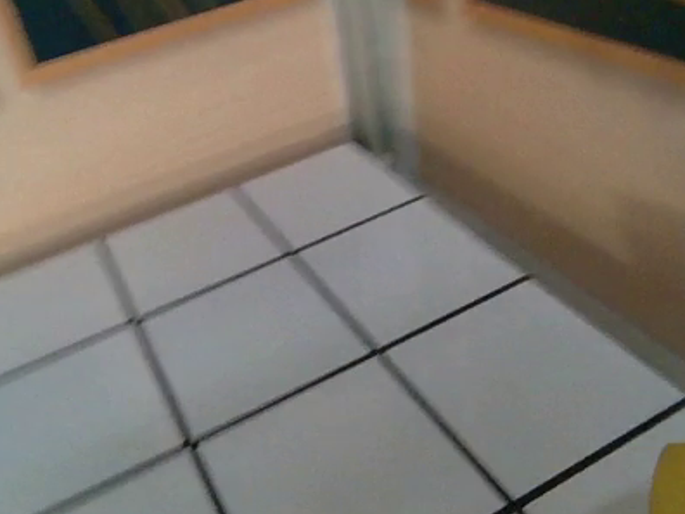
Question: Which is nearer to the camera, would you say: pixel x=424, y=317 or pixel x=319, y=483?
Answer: pixel x=319, y=483

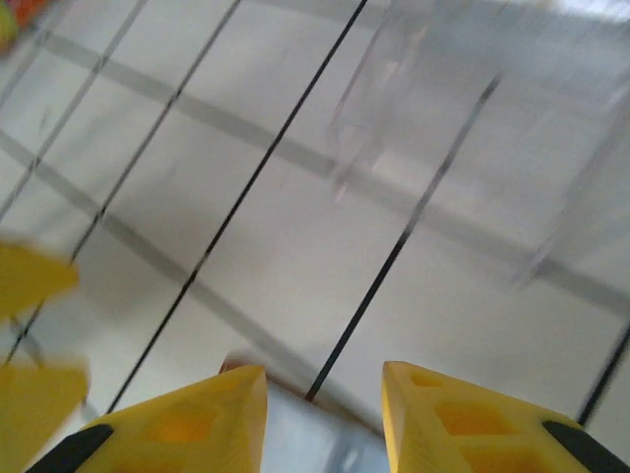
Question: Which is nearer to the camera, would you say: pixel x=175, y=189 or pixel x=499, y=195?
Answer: pixel x=499, y=195

